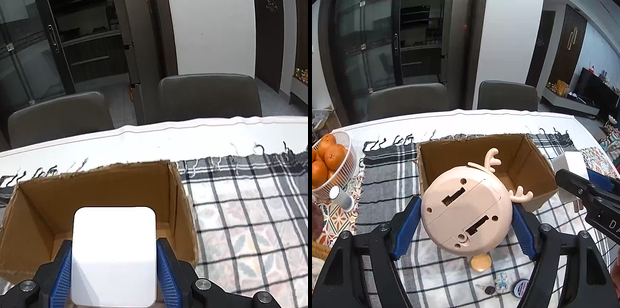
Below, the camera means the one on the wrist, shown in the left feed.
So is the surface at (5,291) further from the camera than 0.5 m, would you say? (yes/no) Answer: no
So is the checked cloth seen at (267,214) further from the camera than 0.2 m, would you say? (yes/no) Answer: yes
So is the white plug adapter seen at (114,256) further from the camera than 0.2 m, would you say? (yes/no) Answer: no
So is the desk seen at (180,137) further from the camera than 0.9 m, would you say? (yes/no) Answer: no
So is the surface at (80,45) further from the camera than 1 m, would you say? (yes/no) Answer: yes
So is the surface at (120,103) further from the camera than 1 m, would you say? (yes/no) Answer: yes
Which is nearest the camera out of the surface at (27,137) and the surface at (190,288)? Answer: The surface at (190,288) sits closer.
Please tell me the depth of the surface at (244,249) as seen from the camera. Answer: The surface at (244,249) sits about 0.323 m away.
